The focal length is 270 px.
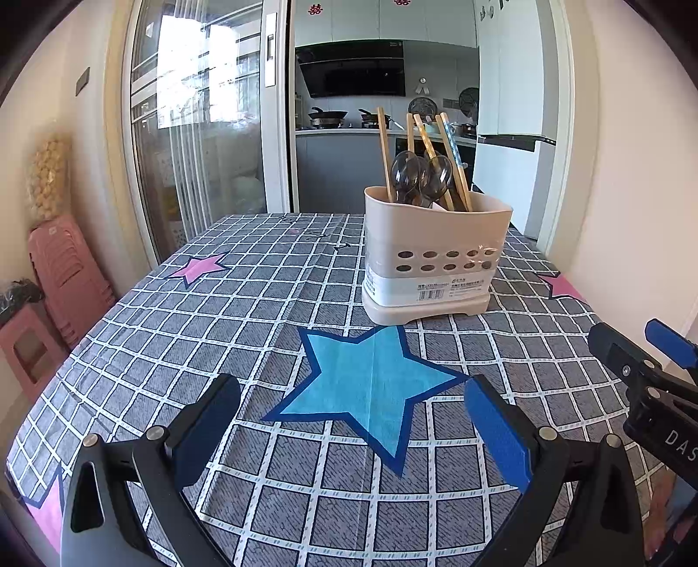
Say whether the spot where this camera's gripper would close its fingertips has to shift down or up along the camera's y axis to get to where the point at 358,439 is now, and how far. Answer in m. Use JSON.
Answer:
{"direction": "down", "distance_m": 0.069}

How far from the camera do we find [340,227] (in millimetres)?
532

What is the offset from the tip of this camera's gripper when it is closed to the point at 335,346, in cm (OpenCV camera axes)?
(-1.6, 1.3, 13.1)

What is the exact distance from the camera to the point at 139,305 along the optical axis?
31.6 centimetres

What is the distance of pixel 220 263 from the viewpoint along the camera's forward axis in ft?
1.36

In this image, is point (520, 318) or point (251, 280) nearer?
point (520, 318)

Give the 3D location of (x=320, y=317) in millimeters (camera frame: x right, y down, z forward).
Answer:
(-35, 21, 299)

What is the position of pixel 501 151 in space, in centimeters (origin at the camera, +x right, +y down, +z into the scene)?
(55.4, -54.7, 77.7)

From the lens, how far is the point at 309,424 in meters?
0.19

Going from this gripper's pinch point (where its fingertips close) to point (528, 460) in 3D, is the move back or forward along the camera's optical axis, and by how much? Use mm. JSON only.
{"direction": "back", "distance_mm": 79}

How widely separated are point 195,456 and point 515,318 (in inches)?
13.42

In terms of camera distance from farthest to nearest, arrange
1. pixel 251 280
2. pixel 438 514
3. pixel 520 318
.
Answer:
1. pixel 251 280
2. pixel 520 318
3. pixel 438 514

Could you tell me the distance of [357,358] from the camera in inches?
9.77

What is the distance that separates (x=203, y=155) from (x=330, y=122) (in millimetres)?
1606

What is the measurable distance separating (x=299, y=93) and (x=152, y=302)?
2564mm

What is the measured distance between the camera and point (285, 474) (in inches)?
6.07

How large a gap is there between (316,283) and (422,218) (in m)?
0.18

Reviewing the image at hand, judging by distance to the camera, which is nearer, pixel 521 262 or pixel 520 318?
pixel 520 318

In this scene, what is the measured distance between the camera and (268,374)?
23.0 cm

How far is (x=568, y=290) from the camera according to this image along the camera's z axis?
0.34 m

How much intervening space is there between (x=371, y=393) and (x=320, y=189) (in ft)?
6.76

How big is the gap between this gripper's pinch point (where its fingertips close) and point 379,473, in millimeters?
92

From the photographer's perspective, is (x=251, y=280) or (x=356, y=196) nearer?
(x=251, y=280)

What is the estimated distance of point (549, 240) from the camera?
0.47 m

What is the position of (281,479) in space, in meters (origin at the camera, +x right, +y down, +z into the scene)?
(-0.049, 0.125, 0.151)

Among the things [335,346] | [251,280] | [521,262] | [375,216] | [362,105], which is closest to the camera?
[375,216]

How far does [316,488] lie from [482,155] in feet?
4.63
